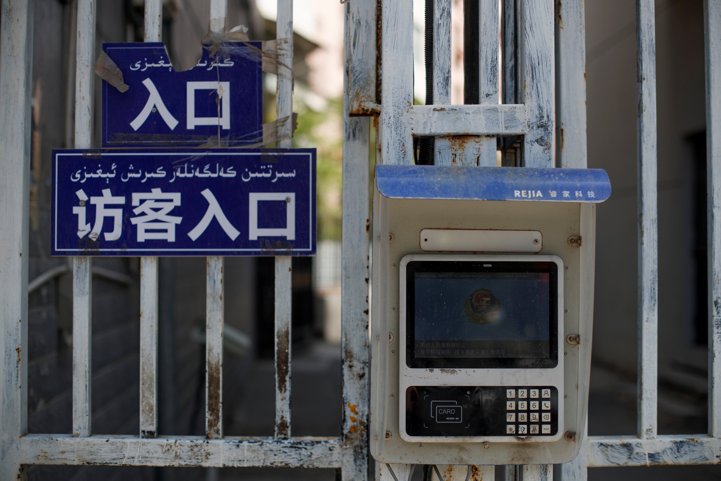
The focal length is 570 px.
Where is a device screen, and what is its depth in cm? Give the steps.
Location: (481, 314)
Opposite edges: (407, 313), (556, 314)
Span in pixels = √((556 - 407)² + (314 - 313)²) = 149 px
Real span ≈ 17.1 cm
Depth = focal length × real span / span in pixels = 570 × 17.1 / 149 = 65.4 cm
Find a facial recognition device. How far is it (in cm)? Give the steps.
Location: (482, 312)
Opposite edges: (467, 464), (495, 167)
Span in pixels = √((495 - 467)² + (464 - 167)²) = 298 px
Real span ≈ 34.3 cm
Depth = focal length × real span / span in pixels = 570 × 34.3 / 298 = 65.6 cm
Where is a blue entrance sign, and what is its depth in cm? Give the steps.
Location: (185, 202)
Opposite edges: (53, 202), (314, 202)
Span in pixels = 314 - 53 = 261 px
Real span ≈ 34.4 cm
Depth = focal length × real span / span in pixels = 570 × 34.4 / 261 = 75.1 cm
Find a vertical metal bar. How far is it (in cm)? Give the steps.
Location: (283, 346)
Opposite edges: (282, 438), (283, 255)
Span in pixels = √((283 - 282)² + (438 - 255)²) = 183 px
Real span ≈ 24.0 cm
Depth = focal length × real span / span in pixels = 570 × 24.0 / 183 = 74.8 cm
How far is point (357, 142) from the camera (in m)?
0.756
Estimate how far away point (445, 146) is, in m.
0.686
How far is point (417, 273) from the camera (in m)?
0.654
